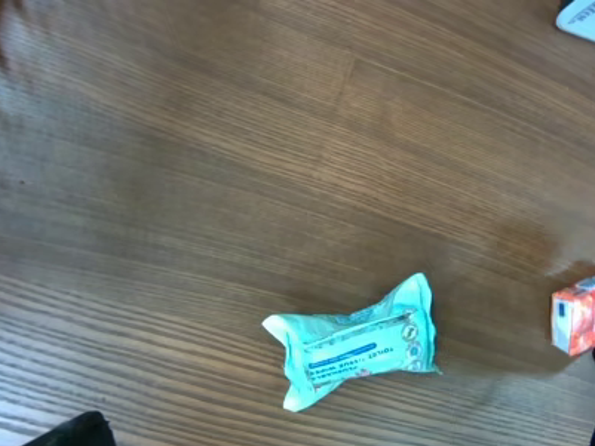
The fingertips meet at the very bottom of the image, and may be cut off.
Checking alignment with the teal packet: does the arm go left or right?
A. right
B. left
A
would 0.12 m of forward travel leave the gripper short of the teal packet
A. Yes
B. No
A
